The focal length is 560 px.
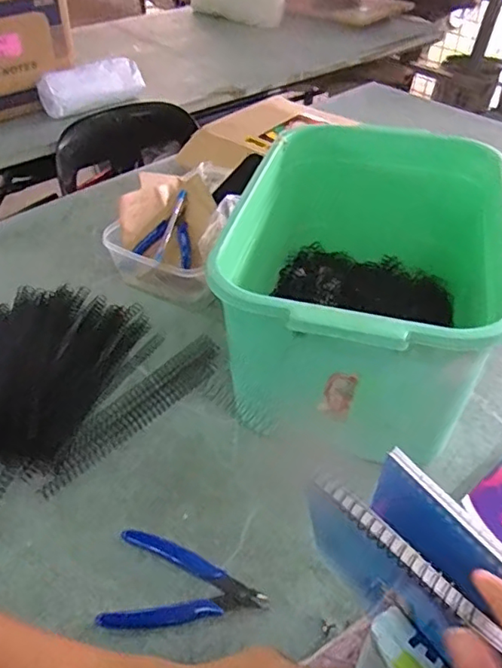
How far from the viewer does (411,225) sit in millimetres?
677

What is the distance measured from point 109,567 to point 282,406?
0.195m

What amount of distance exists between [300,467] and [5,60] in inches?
54.97

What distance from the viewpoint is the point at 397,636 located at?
0.313 meters

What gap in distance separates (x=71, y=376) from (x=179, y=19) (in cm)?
228.0

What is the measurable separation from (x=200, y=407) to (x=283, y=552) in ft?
0.560

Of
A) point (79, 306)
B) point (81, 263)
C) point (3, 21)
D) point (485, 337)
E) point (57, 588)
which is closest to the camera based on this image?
point (485, 337)

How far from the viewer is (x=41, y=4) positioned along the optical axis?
1.383 meters

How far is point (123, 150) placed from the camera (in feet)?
4.853

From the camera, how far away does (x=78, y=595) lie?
17.49 inches

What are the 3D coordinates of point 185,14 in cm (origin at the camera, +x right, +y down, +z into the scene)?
(-28.6, -138.7, 237.0)

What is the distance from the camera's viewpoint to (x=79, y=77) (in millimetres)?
1469

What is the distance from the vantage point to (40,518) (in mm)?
492

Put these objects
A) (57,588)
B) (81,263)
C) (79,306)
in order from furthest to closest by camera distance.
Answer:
(81,263) → (79,306) → (57,588)

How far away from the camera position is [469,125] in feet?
3.612

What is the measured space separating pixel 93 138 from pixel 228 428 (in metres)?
1.074

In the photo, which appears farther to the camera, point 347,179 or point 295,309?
point 347,179

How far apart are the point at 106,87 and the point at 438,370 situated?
1.401 meters

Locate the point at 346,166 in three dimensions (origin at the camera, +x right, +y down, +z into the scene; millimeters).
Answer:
(110, -195, 646)

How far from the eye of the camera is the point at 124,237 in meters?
0.718

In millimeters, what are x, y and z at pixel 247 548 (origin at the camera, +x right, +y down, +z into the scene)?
(-3, 176, 474)

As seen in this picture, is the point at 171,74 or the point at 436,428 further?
the point at 171,74

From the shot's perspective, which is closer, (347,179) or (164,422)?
(164,422)
